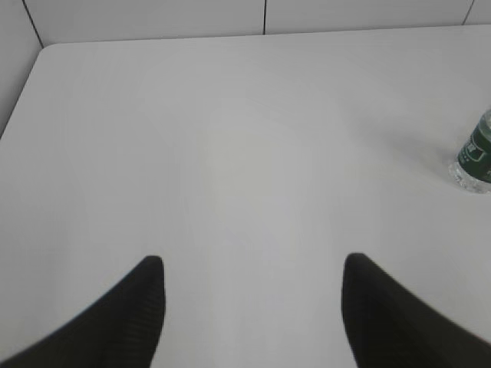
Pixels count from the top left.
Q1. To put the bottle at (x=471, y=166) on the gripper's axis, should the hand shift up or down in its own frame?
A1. down

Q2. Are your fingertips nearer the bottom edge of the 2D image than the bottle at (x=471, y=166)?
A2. yes

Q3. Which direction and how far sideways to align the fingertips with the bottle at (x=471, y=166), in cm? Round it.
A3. 26 cm to the right

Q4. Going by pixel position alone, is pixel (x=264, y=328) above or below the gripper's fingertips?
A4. below

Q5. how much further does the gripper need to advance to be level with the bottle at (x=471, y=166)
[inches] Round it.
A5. 13 in

